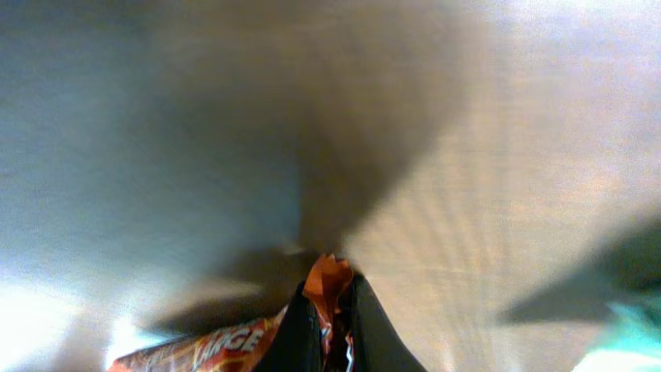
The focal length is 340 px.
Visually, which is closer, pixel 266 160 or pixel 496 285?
pixel 266 160

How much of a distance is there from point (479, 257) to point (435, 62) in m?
0.060

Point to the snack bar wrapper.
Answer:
(324, 274)

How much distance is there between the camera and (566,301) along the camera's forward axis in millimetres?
105

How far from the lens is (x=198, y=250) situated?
0.088 m

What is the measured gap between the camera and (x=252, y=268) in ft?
0.310

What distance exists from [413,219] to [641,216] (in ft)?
0.151

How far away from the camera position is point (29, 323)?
0.145m

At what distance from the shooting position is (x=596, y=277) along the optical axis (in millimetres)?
91

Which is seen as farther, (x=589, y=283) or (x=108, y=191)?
(x=589, y=283)

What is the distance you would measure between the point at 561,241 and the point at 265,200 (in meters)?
0.068

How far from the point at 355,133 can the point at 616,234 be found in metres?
0.065

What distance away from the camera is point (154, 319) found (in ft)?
0.442

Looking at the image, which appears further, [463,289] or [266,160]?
[463,289]

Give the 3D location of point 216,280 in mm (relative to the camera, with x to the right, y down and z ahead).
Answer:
(-34, 29, 102)

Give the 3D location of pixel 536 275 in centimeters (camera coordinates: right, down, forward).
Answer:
(5.7, 2.5, 9.1)

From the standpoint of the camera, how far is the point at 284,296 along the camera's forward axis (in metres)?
0.108

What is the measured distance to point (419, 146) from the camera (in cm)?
5.6
